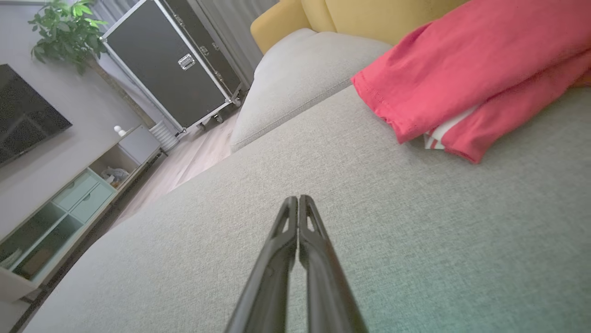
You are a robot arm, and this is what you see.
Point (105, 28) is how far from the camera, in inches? 106.2
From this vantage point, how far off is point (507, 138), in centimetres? 16.4
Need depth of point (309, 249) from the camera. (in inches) 2.9
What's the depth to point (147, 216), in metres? 0.434
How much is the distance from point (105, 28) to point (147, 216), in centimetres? 367.0
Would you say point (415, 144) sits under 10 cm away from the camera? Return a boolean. False
